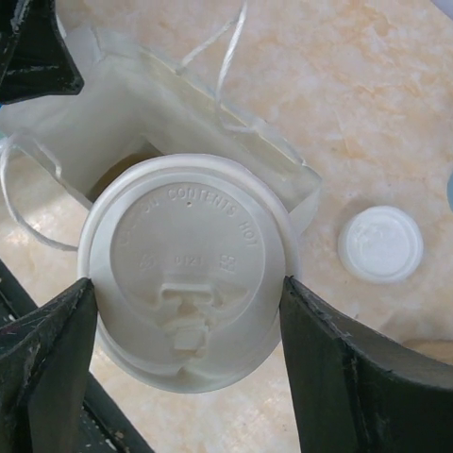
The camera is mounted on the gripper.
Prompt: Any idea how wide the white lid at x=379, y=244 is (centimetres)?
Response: My estimate is 9.6cm.

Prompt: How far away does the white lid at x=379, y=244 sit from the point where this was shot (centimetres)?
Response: I'd estimate 49.6cm.

